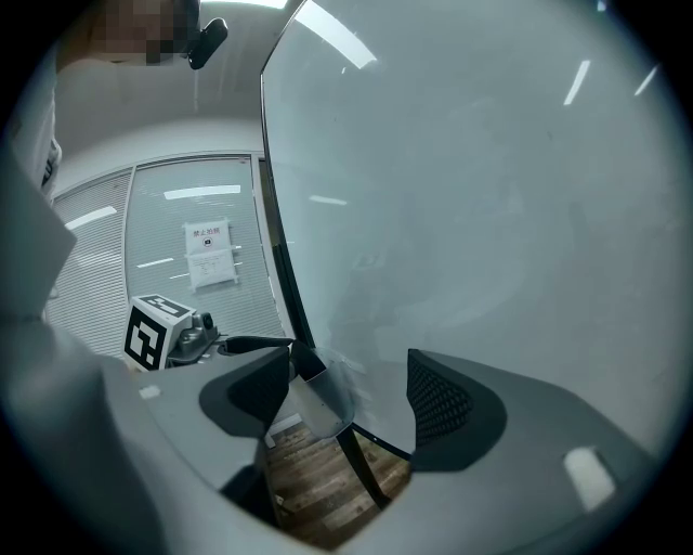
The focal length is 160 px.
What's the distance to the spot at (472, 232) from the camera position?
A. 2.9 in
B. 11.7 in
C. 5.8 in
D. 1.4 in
A.
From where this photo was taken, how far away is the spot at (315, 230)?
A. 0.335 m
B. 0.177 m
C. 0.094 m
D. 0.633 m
B.
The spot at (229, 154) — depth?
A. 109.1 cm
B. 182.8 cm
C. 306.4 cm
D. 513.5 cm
A.
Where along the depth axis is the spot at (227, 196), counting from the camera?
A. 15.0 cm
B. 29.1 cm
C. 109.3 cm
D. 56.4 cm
C.
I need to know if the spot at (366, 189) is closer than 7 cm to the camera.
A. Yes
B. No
B.
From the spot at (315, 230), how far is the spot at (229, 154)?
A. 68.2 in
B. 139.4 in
A.
